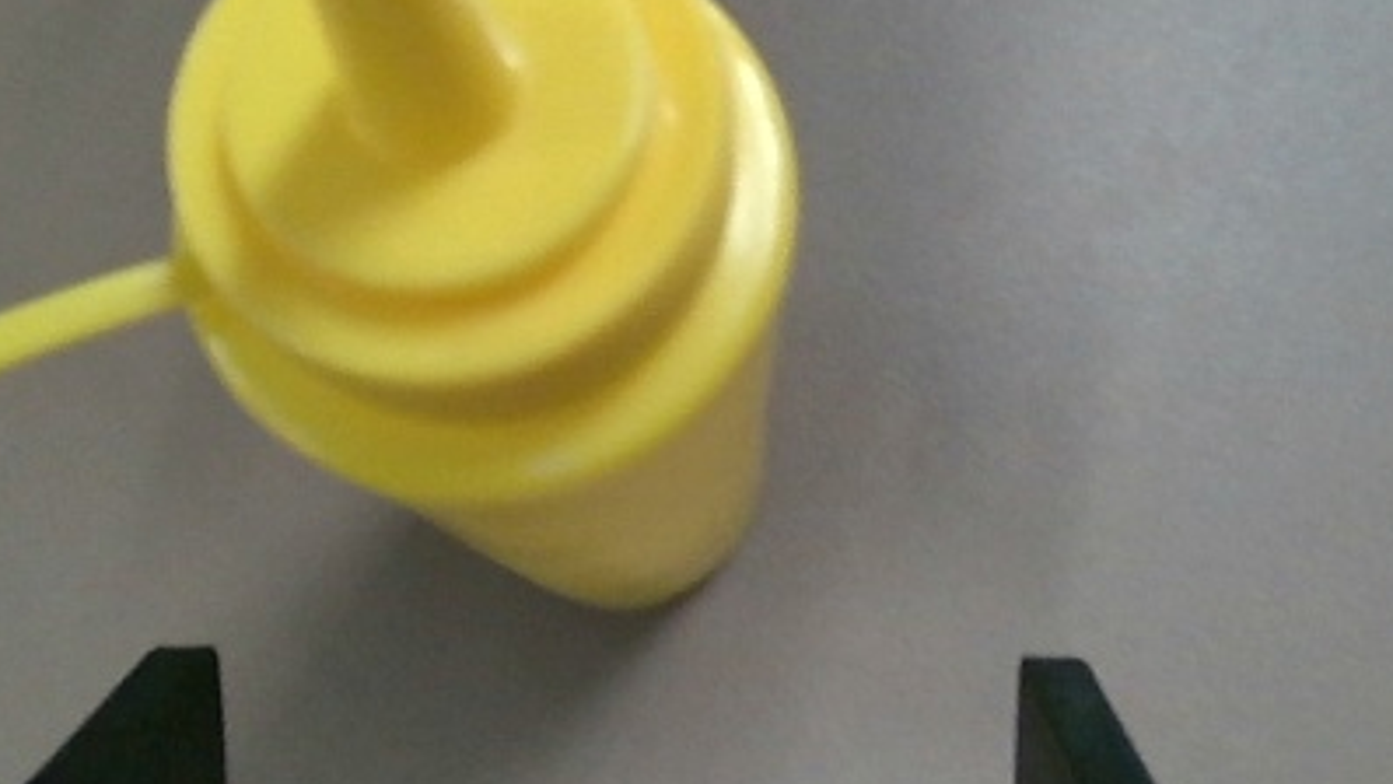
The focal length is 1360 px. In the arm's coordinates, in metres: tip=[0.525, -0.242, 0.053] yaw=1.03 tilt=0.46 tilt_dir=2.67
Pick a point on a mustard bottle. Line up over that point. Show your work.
Mustard bottle: pixel (516, 281)
Where the gripper would land: (666, 685)
Error right in the image ≈ 0.001 m
Error up in the image ≈ 0.025 m
Image right, in the arm's axes = (cos(yaw), sin(yaw)) = (cos(1.03), sin(1.03)) = (0.515, 0.857)
Image up, in the arm's axes = (-sin(yaw), cos(yaw)) = (-0.857, 0.515)
Move = error right × image right + error up × image up = 0.001 × (0.515, 0.857) + 0.025 × (-0.857, 0.515) = (-0.021, 0.014) m
Target = tip + move = (0.525, -0.242) + (-0.021, 0.014) = (0.504, -0.228) m
Length of the move = √((-0.021)² + 0.014²) = 0.025 m
Lined up to begin with (within 0.02 m)? 0.025 ≥ 0.02, so no
